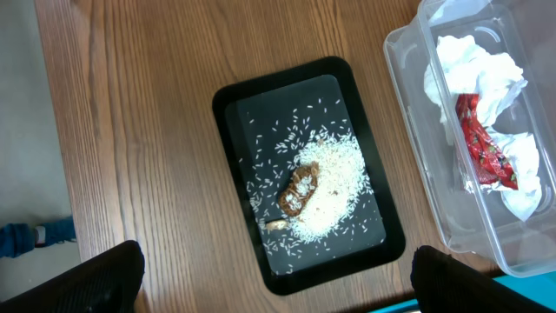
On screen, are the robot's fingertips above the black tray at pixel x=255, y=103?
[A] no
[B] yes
A
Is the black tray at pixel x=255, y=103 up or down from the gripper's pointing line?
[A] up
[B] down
B
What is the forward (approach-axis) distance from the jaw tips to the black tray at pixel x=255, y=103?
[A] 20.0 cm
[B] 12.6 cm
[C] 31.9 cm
C
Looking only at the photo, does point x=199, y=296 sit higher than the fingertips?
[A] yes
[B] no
B
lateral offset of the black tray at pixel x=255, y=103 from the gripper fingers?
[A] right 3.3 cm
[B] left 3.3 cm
B
